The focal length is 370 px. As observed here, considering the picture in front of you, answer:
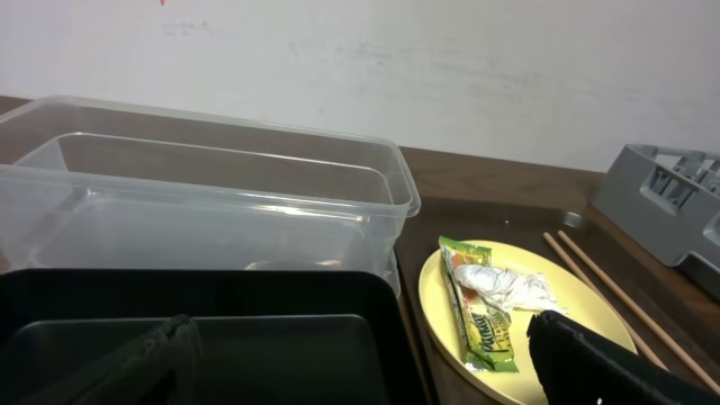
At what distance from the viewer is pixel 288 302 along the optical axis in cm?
27.9

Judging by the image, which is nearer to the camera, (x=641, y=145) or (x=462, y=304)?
(x=462, y=304)

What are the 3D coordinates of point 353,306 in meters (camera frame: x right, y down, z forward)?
(-0.007, 0.083, 0.293)

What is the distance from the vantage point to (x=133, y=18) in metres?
0.481

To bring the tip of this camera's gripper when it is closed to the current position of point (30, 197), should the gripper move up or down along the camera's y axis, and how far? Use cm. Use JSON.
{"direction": "up", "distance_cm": 3.8}

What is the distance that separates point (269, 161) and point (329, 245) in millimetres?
134

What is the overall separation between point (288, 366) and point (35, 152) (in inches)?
10.25

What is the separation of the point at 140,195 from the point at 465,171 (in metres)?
0.466

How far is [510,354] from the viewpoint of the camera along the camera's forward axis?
11.28 inches

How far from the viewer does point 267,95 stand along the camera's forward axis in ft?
1.809

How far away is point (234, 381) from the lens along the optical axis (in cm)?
23.4

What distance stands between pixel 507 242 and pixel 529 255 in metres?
0.047

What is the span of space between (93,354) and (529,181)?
58.7 cm

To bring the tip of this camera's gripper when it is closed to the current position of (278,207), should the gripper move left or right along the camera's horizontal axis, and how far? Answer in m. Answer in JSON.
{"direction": "left", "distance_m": 0.057}

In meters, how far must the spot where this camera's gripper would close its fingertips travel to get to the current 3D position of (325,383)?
0.174

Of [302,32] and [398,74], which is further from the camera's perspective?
[398,74]

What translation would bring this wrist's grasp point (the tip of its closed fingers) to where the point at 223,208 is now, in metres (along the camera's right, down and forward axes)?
(-0.094, -0.030, 0.153)

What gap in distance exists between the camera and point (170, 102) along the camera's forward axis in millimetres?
543

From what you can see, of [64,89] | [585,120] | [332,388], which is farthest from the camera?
[585,120]

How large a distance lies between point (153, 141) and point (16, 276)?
0.516ft

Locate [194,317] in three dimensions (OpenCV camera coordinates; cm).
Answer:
(-12.4, 8.4, 26.6)

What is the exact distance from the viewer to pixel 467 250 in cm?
36.4

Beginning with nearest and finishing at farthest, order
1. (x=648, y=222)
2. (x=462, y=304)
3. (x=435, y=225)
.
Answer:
(x=462, y=304) < (x=435, y=225) < (x=648, y=222)

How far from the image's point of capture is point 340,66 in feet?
1.776

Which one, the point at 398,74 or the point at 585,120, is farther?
the point at 585,120

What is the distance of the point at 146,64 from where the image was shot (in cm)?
51.2

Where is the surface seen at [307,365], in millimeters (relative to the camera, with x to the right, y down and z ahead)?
(-38, 112, 253)
